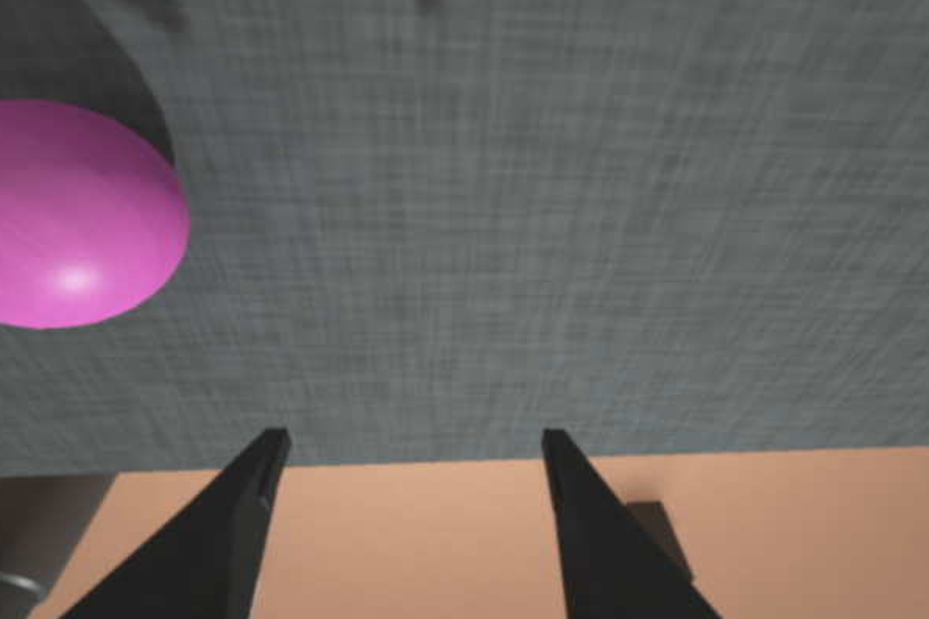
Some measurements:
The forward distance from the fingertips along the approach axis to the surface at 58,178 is three centimetres.
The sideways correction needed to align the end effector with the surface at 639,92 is eight centimetres right.
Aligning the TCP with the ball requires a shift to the left.
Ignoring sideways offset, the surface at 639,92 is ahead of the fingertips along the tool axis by nine centimetres.
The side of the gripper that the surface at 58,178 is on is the left.
